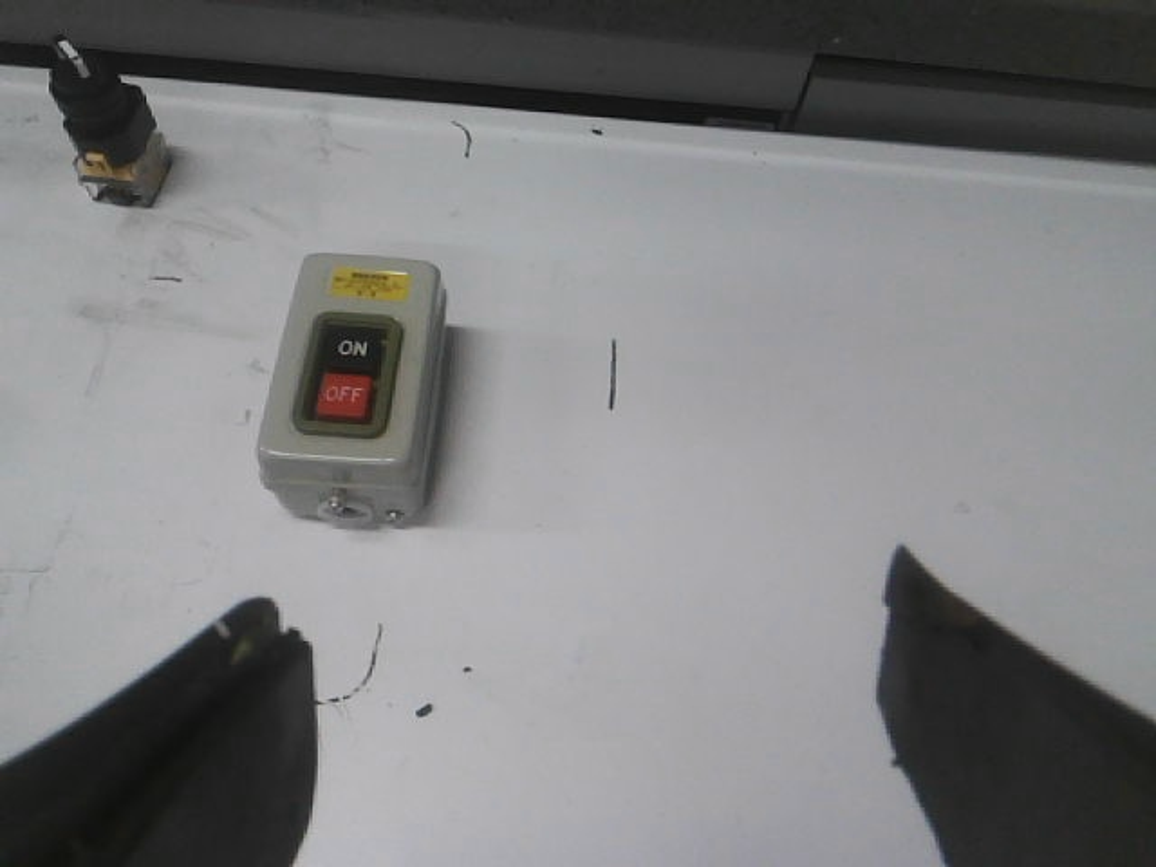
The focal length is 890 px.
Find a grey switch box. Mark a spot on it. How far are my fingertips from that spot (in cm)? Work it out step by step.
Where the fingertips would meet: pixel (595, 656), depth ≈ 11.7 cm
Grey switch box: pixel (354, 389), depth ≈ 32.2 cm
Ahead = object depth - fingertip depth = 32.2 - 11.7 = 20.5 cm
Right of the fingertips ≈ -8.2 cm
Down from the fingertips ≈ -4.0 cm
Straight-line distance = √(ahead² + right² + down²) = √(20.5² + (-8.2)² + (-4.0)²) = 22.4 cm
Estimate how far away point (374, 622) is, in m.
0.332
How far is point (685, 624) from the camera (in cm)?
34.0
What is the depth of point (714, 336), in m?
0.412
